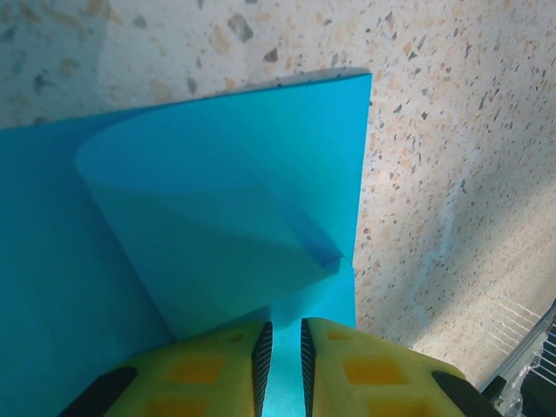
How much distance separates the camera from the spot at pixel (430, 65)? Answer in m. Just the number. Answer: 0.090
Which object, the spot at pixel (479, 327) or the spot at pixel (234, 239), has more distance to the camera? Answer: spot at pixel (479, 327)
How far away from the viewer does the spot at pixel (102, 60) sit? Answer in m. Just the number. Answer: 0.046
